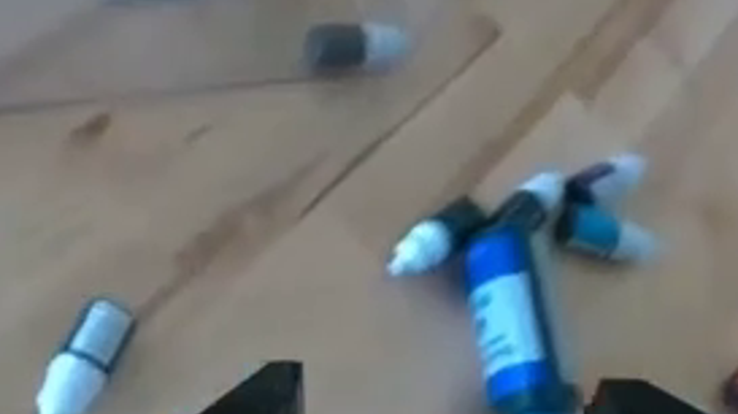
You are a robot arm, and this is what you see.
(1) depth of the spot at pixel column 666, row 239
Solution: Maybe 42.0 cm.
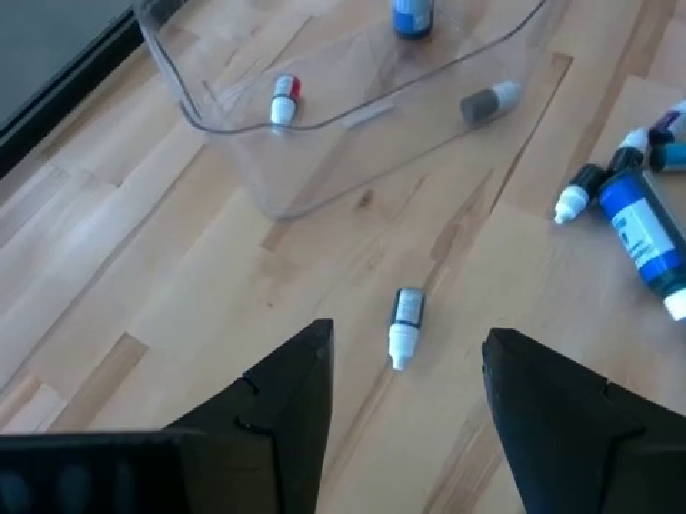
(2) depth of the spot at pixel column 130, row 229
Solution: Maybe 35.4 cm.
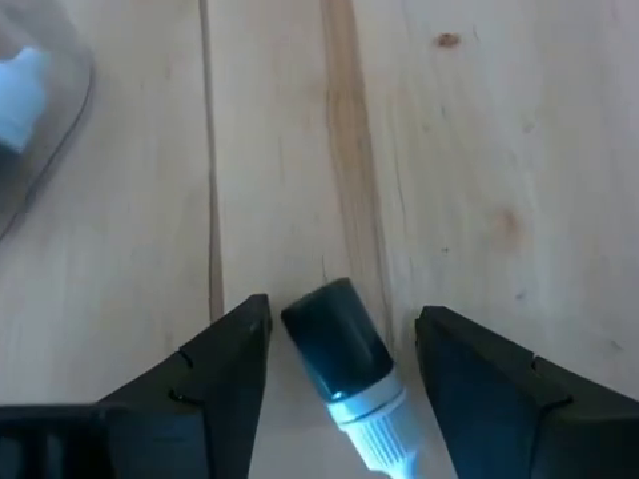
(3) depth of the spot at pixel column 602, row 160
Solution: Maybe 11.2 cm.
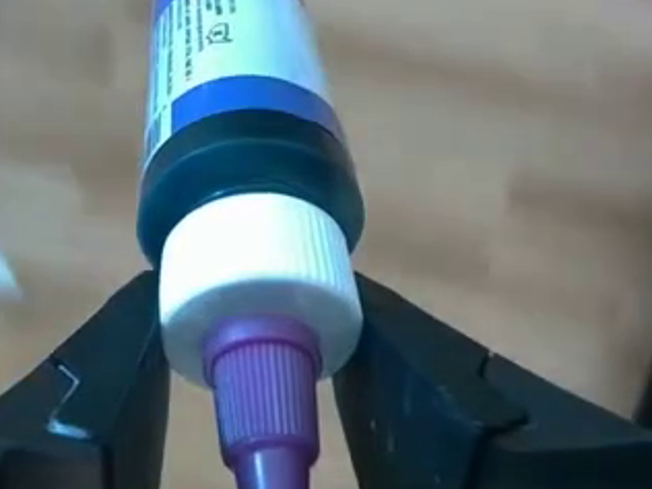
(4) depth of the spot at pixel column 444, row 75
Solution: Maybe 29.9 cm.
